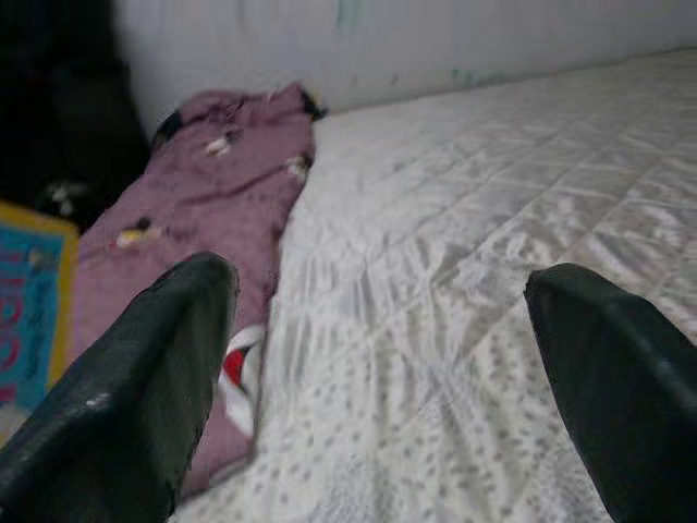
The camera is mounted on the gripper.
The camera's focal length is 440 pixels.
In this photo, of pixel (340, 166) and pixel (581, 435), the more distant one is pixel (340, 166).
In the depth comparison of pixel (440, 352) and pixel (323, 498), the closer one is pixel (323, 498).
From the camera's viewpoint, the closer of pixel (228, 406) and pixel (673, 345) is pixel (673, 345).
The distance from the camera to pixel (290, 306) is 20.1 in.
